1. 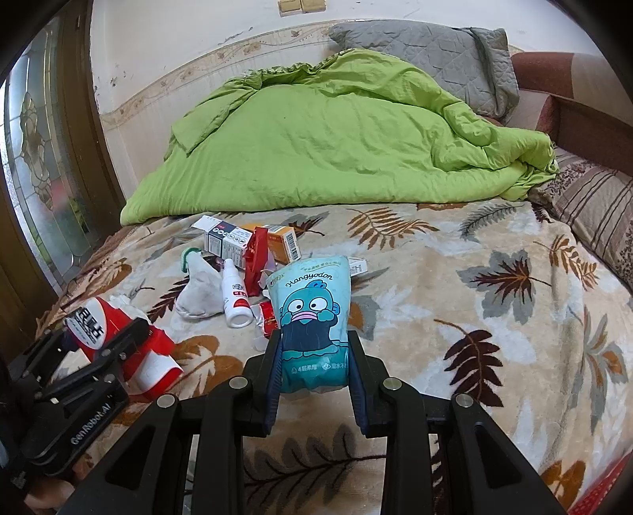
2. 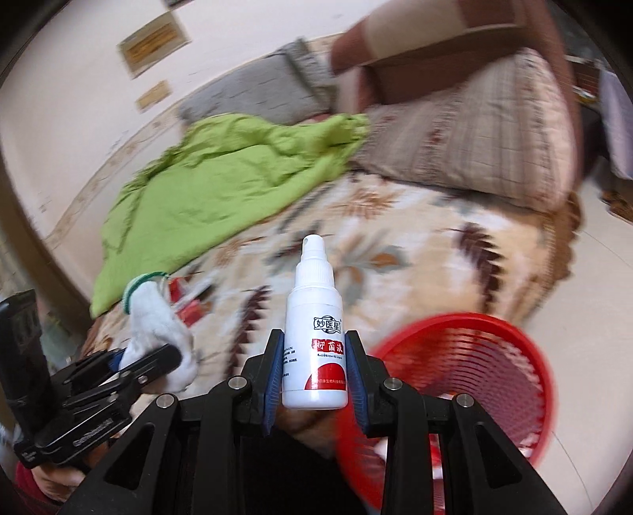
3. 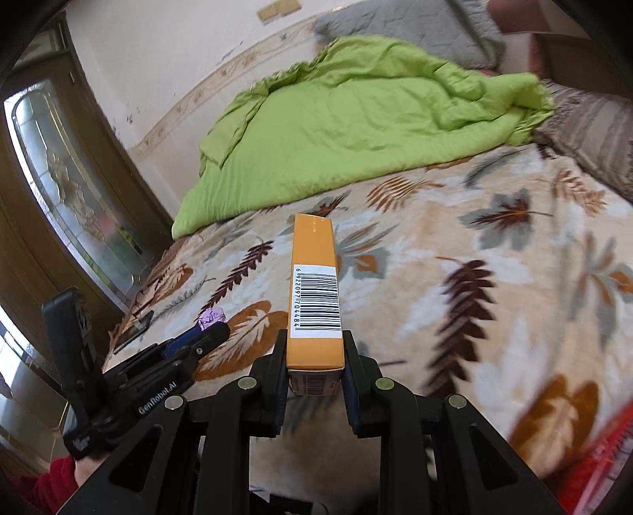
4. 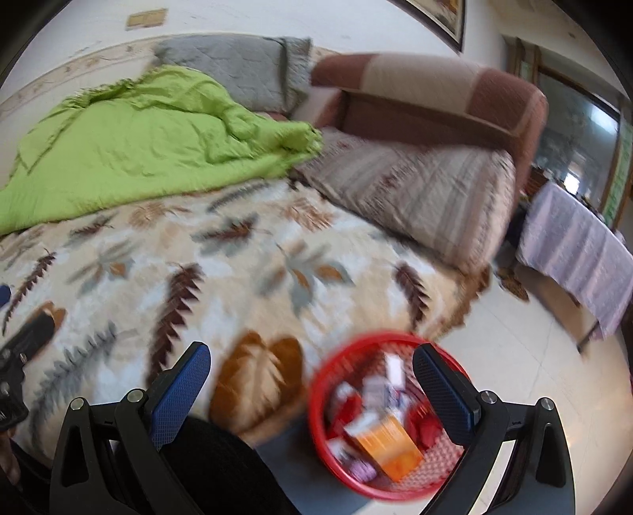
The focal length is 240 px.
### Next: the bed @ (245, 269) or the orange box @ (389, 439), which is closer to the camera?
the orange box

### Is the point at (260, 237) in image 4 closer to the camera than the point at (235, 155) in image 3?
yes

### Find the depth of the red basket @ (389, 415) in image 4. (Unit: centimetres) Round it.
roughly 21 centimeters

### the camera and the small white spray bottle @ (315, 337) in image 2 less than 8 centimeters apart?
no

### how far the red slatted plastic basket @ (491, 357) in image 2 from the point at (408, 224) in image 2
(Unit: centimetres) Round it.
roughly 25 centimeters

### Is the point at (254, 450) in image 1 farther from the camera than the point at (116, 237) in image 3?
no

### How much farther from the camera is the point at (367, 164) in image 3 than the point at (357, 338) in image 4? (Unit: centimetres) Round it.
23 centimeters

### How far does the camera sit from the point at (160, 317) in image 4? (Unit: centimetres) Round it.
roughly 25 centimeters

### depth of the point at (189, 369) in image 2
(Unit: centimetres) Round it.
roughly 15 centimeters

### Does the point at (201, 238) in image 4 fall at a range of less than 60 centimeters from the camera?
yes

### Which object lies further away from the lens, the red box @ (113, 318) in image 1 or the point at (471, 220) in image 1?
the point at (471, 220) in image 1

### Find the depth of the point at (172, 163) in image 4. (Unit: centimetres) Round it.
roughly 56 centimeters

